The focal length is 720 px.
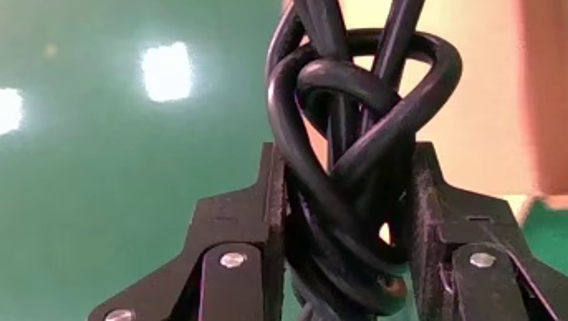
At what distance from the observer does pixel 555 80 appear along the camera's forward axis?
478mm

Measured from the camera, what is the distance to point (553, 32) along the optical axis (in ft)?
1.583

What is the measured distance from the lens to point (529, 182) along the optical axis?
453 millimetres

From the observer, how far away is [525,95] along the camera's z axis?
0.457 m

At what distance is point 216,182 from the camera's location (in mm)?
687

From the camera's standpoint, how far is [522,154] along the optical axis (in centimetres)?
45.8

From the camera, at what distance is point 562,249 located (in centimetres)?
49.1

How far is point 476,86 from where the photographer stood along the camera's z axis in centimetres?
47.9

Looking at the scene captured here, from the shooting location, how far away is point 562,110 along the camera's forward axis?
48.2 cm
